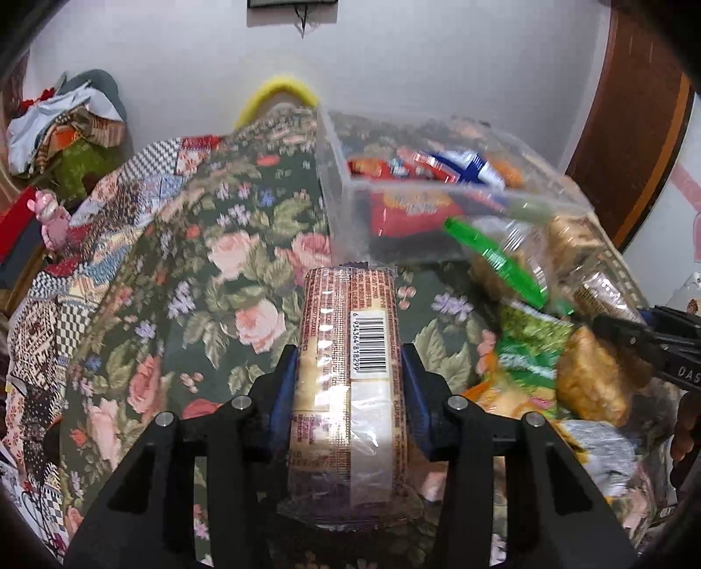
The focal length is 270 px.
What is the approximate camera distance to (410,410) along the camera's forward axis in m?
0.085

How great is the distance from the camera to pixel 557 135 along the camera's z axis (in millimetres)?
1365

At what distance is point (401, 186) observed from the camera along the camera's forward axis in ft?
0.446

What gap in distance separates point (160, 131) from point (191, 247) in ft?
4.659

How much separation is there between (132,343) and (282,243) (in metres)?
0.161

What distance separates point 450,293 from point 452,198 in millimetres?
69

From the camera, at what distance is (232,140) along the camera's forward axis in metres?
0.408

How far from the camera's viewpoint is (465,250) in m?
0.196

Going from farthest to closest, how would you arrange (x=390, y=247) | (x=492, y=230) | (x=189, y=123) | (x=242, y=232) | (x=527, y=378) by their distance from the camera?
(x=189, y=123)
(x=242, y=232)
(x=390, y=247)
(x=492, y=230)
(x=527, y=378)

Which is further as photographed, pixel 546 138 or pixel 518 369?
pixel 546 138

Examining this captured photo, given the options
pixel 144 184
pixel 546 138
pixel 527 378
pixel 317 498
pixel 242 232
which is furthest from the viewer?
pixel 546 138

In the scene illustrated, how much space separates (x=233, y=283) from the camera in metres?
0.180

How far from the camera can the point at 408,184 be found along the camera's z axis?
13.8 cm

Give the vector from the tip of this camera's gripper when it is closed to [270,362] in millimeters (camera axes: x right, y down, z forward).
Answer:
(-47, 12, 18)

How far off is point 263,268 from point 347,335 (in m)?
0.107

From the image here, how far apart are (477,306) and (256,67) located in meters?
1.373

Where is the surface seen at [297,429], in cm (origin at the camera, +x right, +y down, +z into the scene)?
(-1.9, 5.3, 8.6)

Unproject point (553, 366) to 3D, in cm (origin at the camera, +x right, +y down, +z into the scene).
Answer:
(12.1, 5.0, 12.2)

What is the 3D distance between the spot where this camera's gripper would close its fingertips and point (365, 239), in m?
0.072

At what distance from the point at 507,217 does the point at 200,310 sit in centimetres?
22.6

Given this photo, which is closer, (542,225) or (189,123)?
(542,225)

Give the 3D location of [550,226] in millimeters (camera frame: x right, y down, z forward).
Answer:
(169, -48, 180)

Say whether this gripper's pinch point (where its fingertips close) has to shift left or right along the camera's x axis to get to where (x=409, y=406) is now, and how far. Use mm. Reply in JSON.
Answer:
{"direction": "right", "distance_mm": 21}

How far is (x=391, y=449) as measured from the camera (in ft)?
0.266

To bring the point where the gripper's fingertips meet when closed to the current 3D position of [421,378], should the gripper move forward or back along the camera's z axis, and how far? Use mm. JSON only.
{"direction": "back", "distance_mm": 40}

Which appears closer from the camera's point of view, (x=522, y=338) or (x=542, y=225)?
(x=522, y=338)

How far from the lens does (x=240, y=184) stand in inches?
9.99
